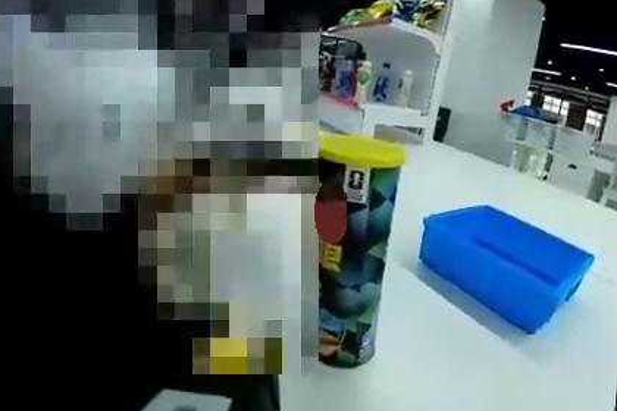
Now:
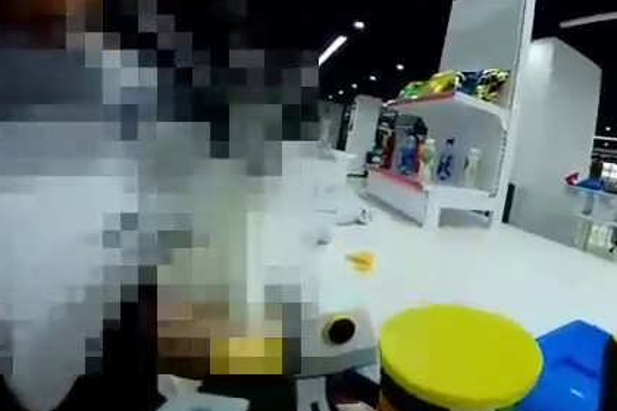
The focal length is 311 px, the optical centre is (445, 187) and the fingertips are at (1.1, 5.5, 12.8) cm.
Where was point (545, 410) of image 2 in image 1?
[453, 269]
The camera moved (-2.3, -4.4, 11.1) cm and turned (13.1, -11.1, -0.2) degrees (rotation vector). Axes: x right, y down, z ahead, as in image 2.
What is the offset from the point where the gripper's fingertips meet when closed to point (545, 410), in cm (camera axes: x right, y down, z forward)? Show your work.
Same point in image 1: (453, 269)
Lens distortion: too large to triangulate
Depth by eye ≈ 27.2 cm
Right of the camera ≈ 11.3 cm
Down from the camera ≈ 25.4 cm
From the fingertips = (right, down, depth) − fingertips = (11.3, 25.4, 27.2) − (1.1, 5.5, 12.8) = (10.2, 19.9, 14.4) cm
Between the fingers? no
